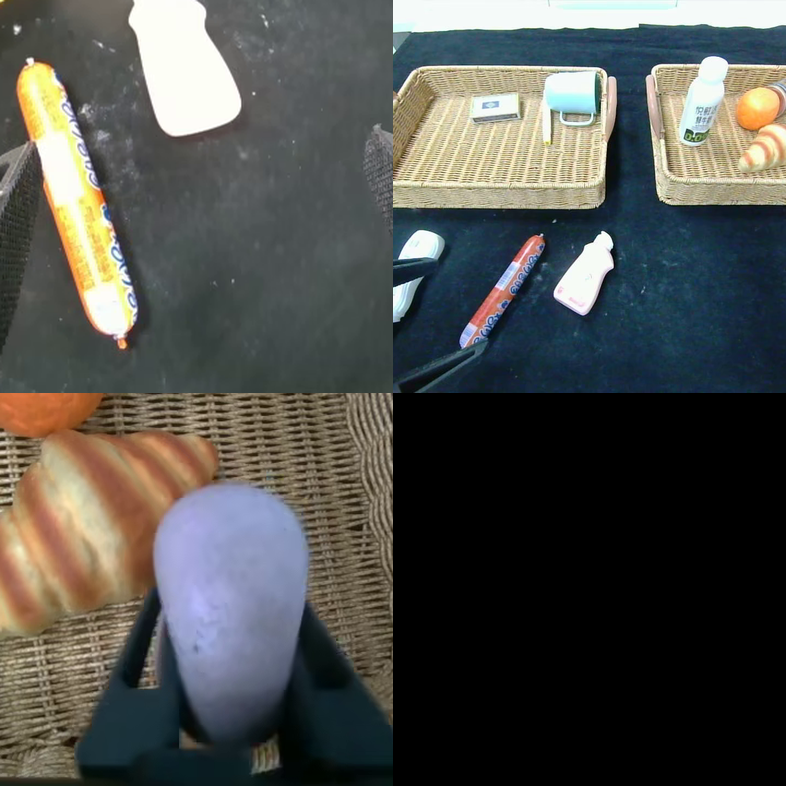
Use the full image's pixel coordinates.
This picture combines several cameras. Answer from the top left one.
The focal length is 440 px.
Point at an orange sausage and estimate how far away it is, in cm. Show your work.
Location: (77, 199)
Edges: (30, 61), (125, 347)
Apparent span = √((125 − 30)² + (347 − 61)²) = 301 px
Actual span ≈ 17.5 cm
Distance from the camera = focal length × actual span / apparent span = 440 × 17.5 / 301 = 25.6 cm
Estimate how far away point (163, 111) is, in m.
0.270
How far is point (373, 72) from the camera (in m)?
0.324
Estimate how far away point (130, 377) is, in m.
0.241
